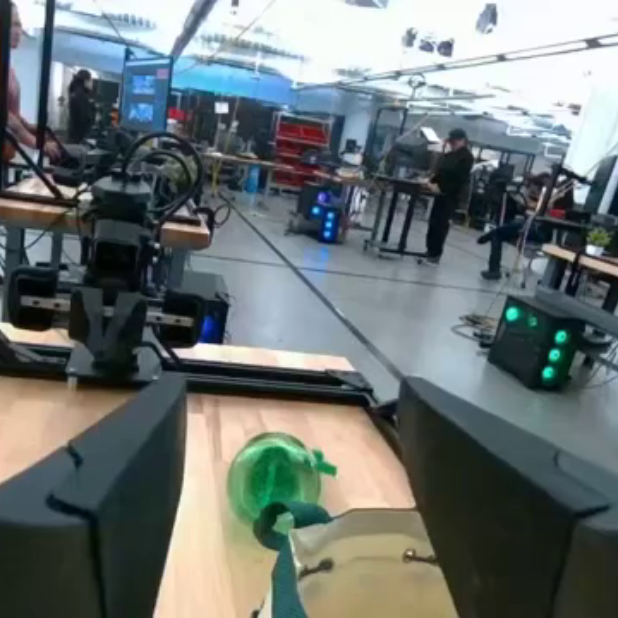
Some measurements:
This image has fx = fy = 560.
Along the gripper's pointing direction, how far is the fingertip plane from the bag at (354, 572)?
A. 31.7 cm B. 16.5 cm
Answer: B
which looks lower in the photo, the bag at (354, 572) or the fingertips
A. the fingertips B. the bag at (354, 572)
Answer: B
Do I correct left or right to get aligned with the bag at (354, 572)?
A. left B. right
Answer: B
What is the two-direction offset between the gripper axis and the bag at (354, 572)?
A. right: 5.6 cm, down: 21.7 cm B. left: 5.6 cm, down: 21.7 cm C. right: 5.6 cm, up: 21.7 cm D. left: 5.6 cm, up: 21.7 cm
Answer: A
